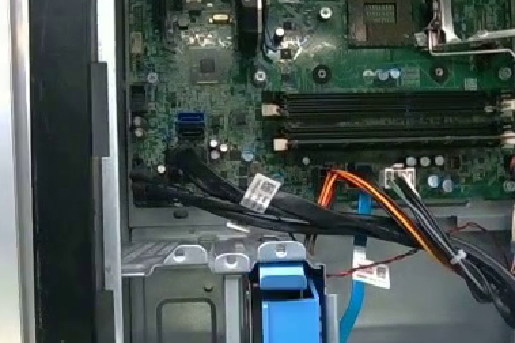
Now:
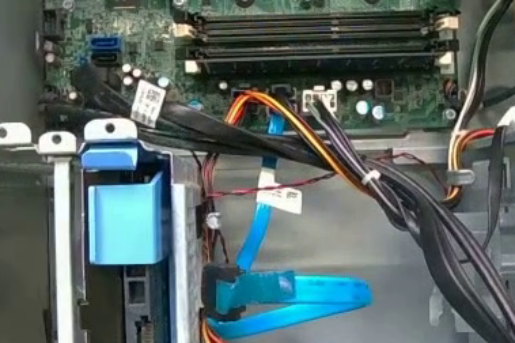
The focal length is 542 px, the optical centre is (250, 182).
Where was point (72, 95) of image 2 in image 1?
[161, 169]
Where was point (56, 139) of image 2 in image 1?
[230, 260]
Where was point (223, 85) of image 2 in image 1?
[306, 160]
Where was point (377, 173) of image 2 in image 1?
[463, 253]
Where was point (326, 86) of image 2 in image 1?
[404, 163]
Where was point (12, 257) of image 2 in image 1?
hidden
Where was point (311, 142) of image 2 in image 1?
[404, 224]
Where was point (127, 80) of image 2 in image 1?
[213, 155]
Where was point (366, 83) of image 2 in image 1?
[437, 159]
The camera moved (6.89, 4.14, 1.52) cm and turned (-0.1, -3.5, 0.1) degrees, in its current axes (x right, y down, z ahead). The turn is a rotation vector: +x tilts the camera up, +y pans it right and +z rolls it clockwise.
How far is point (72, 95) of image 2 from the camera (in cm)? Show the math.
Same point in image 1: (161, 169)
Lens distortion: small
With the camera's turn undone = (161, 169) rotated by (0.1, 3.5, -0.1) degrees = (195, 168)
Disparity in x = 195 - 72 = 123 px
Pixels from centre = 195 - 250 = -55 px
Depth = (focal length * move right - pixels from centre * move ahead) / disparity = (542 * 6.89 - (-55) * 1.52) / 123 = (3734.38 - (-83.6)) / 123 = 3817.98 / 123 = 31.0 cm
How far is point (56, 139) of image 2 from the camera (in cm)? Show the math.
Same point in image 1: (230, 260)
Lens distortion: small
With the camera's turn undone = (230, 260) rotated by (0.1, 3.5, -0.1) degrees = (263, 259)
Disparity in x = 263 - 56 = 207 px
Pixels from centre = 263 - 250 = 13 px
Depth = (focal length * move right - pixels from centre * move ahead) / disparity = (542 * 6.89 - 13 * 1.52) / 207 = (3734.38 - 19.76) / 207 = 3714.62 / 207 = 17.9 cm
